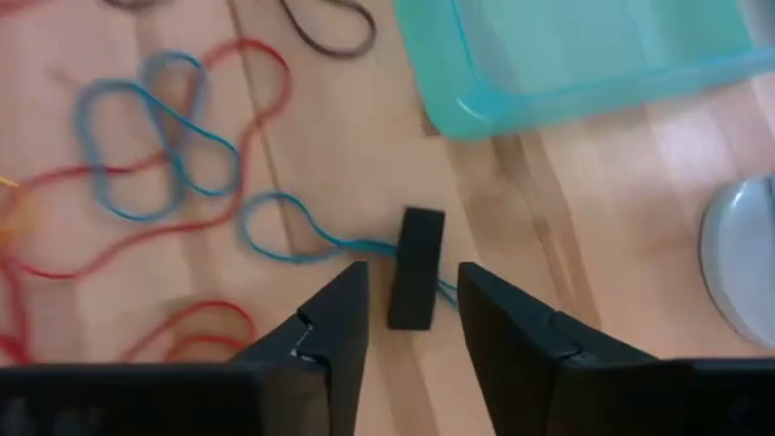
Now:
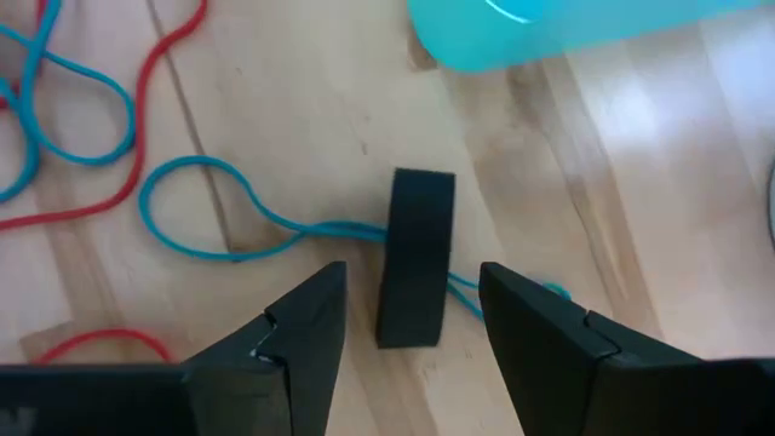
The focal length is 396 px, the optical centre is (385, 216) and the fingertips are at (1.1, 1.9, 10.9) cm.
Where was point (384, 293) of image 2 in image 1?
[394, 291]
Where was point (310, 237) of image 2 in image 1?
[346, 250]
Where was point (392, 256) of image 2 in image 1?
[400, 265]
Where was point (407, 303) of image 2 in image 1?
[409, 297]
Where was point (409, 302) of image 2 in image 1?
[410, 296]
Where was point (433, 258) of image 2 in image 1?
[427, 267]
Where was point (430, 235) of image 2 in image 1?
[426, 252]
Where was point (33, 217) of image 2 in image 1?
[172, 227]
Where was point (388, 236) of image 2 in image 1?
[398, 252]
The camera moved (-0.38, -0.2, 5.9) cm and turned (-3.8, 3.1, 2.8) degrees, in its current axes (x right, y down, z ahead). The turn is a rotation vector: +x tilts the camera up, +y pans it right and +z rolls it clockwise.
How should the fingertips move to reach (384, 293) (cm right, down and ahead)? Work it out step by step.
Same point in image 1: (394, 291)
Lens distortion: small
Without the rotation = (394, 291) rotated by (3.8, -3.1, -2.8) degrees = (376, 264)
Shift in y = 264 - 293 = -29 px
Pixels from centre = 264 - 216 = 48 px
Depth = (focal length * move down - pixels from centre * move ahead) / shift = (396 * (-0.2) - 48 * 5.9) / (-29) = (-79.2 - 283.2) / (-29) = -362.4 / (-29) = 12.5 cm
Right of the camera = (x - centre x) * depth / focal length = (384 - 385) * 12.5 / 396 = 0.0 cm
Down from the camera = (y - centre y) * depth / focal length = (293 - 216) * 12.5 / 396 = 2.4 cm
Offset = (right, down, depth) - fingertips = (0.0, 2.4, 12.5) - (1.1, 1.9, 10.9) = (-1.1, 0.5, 1.6) cm
If I closed now, would that point be between the fingertips? maybe
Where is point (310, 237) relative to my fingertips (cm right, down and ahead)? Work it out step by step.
Same point in image 1: (346, 250)
Lens distortion: small, but the point shifts too little to triangulate reliably
Estimated depth: about 12.6 cm
Right of the camera = (x - centre x) * depth / focal length = (310 - 385) * 12.6 / 396 = -2.4 cm
Down from the camera = (y - centre y) * depth / focal length = (237 - 216) * 12.6 / 396 = 0.7 cm
Offset = (right, down, depth) - fingertips = (-2.4, 0.7, 12.6) - (1.1, 1.9, 10.9) = (-3.5, -1.2, 1.7) cm
If I closed now, would that point be between the fingertips? no
